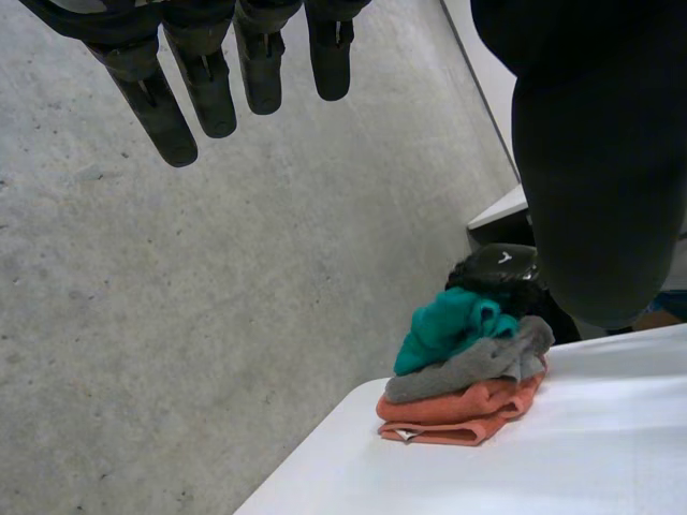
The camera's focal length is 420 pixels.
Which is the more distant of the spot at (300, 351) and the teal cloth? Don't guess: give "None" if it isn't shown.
The spot at (300, 351)
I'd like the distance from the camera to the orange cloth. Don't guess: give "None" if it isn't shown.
54.2 centimetres
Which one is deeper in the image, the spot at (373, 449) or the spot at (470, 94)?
The spot at (470, 94)
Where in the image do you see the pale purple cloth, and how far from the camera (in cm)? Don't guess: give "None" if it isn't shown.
None
